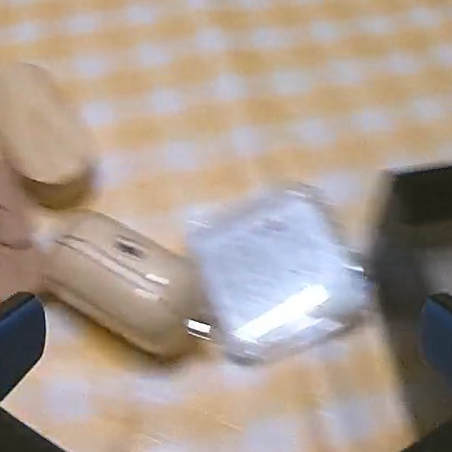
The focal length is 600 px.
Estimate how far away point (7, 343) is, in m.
0.11
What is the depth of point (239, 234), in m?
0.29
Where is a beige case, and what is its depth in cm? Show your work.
Location: (115, 275)
Endpoints: (54, 244), (189, 318)
Size in the image = sqrt((189 - 54)^2 + (318 - 244)^2) = 154 px
True size ≈ 6.6 cm
Distance from the camera = focal length * true size / size in the image = 600 * 6.6 / 154 = 25.7 cm
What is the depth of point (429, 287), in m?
0.21
